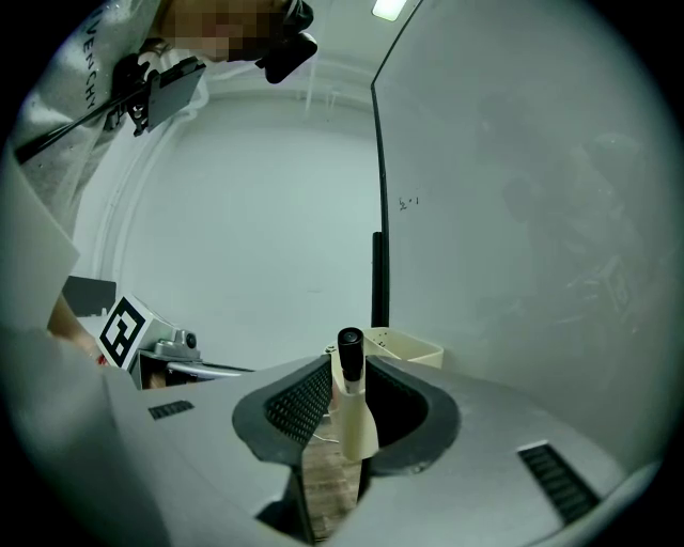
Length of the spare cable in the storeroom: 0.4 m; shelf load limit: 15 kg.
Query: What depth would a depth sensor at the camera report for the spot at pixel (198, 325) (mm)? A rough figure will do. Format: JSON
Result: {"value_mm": 1032}
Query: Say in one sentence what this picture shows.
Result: A gripper with dark, textured fingers holds a pale object with a black top, in front of a large whiteboard-like panel, with a person at the upper left.
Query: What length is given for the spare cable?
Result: 0.4 m
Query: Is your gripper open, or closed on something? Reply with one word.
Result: Closed
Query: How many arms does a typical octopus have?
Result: Eight arms
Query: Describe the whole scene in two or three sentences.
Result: The wide fisheye view shows a pale room with a large smooth panel on the right and a cream-coloured bin behind the gripper. A person in a light grey top leans in from the upper left, and a white block with a black square marker pattern is at the lower left. Part of a wood-grain surface shows between the gripper's fingers.
